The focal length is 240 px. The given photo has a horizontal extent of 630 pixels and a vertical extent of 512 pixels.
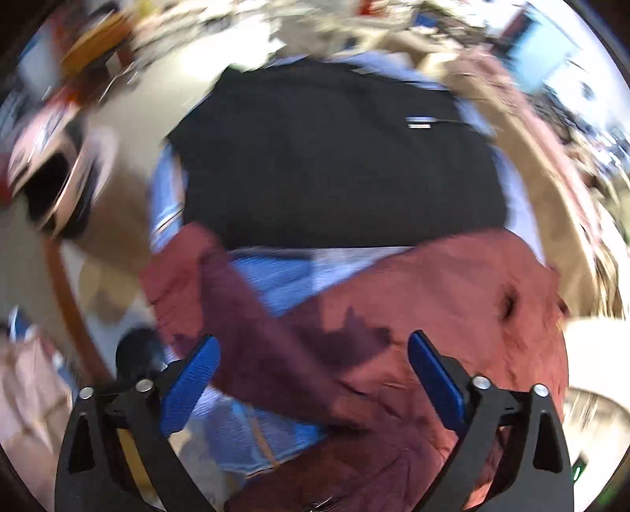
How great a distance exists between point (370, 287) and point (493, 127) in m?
0.970

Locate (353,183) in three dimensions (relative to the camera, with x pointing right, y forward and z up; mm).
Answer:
(41, 246, 88)

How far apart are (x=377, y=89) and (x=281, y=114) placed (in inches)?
6.90

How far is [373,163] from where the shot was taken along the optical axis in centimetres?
25.4

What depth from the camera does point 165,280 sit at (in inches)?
6.17

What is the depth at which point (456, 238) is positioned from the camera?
252 millimetres

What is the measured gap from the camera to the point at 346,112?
270 mm

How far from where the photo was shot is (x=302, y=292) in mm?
240

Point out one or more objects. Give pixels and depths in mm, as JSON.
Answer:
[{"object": "folded black garment", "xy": [335, 169], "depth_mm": 244}, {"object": "sleeve", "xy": [252, 315], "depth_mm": 159}, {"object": "light blue striped cloth", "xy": [276, 276], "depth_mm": 241}]

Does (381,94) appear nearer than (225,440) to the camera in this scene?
No

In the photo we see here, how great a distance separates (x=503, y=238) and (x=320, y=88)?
334 mm

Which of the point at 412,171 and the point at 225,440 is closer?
the point at 225,440

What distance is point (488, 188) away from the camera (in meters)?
0.291

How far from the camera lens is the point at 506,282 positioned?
0.231 metres

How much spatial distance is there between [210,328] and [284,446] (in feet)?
0.526

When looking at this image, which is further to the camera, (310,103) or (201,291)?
(310,103)

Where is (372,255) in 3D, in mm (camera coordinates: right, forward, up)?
(63, 261, 11)

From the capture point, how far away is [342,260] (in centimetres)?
25.6
